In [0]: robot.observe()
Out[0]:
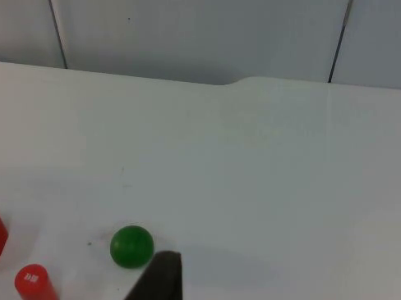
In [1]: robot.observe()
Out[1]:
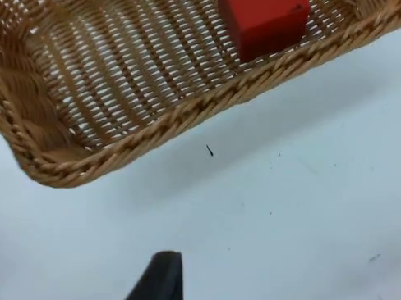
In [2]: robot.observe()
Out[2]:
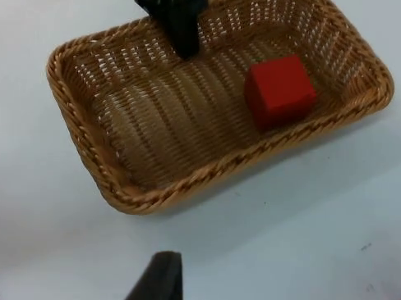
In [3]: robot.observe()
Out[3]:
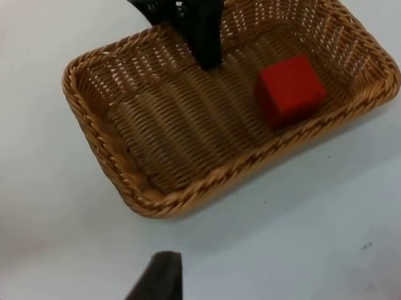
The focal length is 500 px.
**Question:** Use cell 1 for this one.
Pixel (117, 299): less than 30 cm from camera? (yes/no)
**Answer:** no

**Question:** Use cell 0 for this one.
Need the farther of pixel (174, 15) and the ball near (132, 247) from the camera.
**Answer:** Pixel (174, 15) sits farther back.

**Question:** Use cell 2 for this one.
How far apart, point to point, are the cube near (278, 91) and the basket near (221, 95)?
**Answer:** About 8.3 cm.

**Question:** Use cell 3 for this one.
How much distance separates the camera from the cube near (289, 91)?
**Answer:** Approximately 47.7 cm.

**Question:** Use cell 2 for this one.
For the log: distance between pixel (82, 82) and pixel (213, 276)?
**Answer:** Close to 23.4 cm.

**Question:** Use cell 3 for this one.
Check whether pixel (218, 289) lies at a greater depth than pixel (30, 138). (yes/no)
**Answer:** no

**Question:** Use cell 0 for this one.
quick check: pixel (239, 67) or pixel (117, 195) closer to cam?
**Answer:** pixel (117, 195)

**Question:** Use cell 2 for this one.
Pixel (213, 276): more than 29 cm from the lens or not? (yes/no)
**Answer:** yes

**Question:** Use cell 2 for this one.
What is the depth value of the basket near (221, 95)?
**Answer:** Looks like 54.6 cm.

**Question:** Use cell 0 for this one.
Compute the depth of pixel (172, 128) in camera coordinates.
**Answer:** About 67.1 cm.

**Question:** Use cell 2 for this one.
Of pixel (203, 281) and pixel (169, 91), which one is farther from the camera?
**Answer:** Pixel (169, 91), by depth.

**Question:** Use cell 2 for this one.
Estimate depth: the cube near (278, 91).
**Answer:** It's 48.2 cm away.

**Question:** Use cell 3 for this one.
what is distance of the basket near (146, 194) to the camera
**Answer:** Depth: 44.7 cm.

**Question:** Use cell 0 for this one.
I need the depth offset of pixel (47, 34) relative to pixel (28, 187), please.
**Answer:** Close to 14.5 cm.

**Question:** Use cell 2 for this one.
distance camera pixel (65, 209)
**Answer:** Estimated at 49.6 cm.

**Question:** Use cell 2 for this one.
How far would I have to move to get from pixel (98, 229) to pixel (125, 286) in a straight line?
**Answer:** Approximately 6.4 cm.

